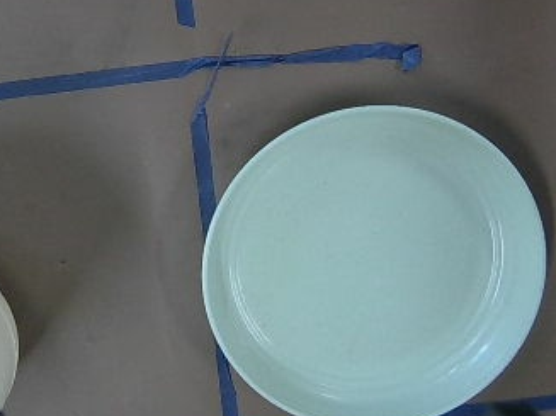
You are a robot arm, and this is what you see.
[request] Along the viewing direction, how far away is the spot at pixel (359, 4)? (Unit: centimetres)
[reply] approximately 44.4 centimetres
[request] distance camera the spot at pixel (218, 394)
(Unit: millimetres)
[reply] approximately 506 millimetres
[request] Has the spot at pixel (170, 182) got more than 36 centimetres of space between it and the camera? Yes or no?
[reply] yes
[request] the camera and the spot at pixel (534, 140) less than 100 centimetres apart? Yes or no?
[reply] yes
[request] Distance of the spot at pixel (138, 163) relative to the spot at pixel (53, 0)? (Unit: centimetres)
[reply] approximately 10.6 centimetres
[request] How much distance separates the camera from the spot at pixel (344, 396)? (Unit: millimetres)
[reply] approximately 497 millimetres
